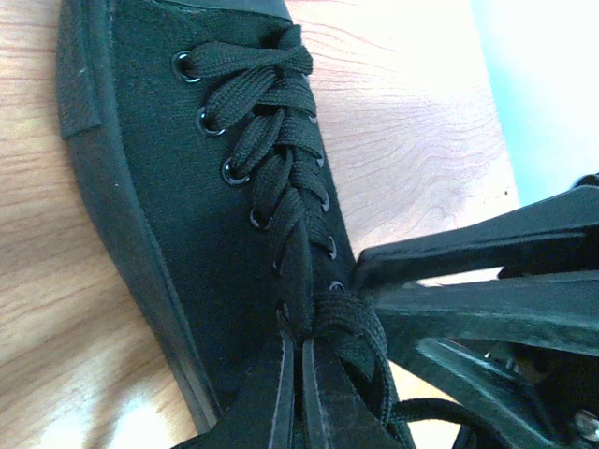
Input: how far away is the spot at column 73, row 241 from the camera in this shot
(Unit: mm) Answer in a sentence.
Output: From the lens, the spot at column 73, row 241 is about 111 mm away.
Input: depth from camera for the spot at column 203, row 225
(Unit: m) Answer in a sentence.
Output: In camera coordinates, the spot at column 203, row 225 has a depth of 0.109 m.
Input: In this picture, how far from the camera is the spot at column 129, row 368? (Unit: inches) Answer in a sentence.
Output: The spot at column 129, row 368 lies at roughly 4.6 in from the camera.
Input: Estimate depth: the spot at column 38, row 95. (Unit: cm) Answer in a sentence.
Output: Along the camera's viewing axis, the spot at column 38, row 95 is 11.0 cm out.
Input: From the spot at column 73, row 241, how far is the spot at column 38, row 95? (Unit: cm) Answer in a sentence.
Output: Between the spot at column 73, row 241 and the spot at column 38, row 95, the distance is 4.6 cm.
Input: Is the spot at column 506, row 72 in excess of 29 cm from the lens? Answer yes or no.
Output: yes
